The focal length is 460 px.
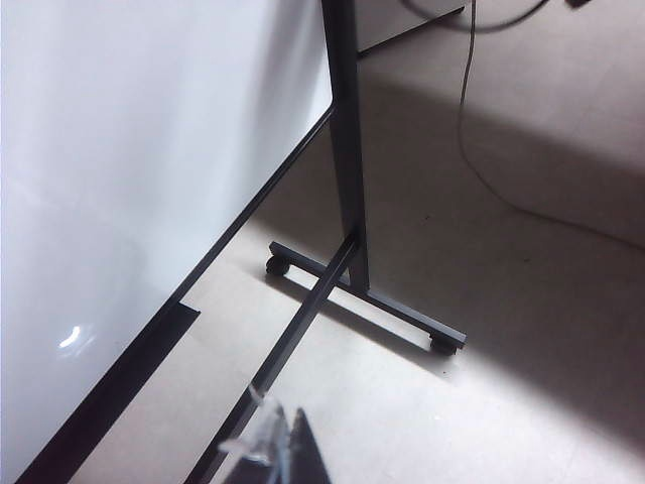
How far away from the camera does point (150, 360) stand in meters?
0.427

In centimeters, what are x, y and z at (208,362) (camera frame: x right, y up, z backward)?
(-30.9, -30.1, -115.5)

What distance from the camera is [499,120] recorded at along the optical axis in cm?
146.6

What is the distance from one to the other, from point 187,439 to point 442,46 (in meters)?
1.521

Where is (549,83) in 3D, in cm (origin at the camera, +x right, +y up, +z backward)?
(72.6, 53.1, -152.8)

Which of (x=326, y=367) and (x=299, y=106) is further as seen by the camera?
(x=326, y=367)

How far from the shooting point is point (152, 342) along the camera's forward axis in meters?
0.437

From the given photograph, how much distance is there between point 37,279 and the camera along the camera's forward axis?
0.314 m

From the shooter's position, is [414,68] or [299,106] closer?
[299,106]

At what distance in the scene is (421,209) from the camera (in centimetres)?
131.7

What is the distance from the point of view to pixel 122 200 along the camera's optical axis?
0.349 meters

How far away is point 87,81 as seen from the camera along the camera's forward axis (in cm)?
28.5

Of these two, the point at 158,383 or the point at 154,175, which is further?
the point at 158,383

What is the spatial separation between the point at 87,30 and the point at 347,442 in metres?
0.949

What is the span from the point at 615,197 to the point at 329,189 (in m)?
0.800

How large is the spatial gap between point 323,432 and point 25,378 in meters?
0.791

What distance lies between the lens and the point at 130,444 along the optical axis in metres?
1.075
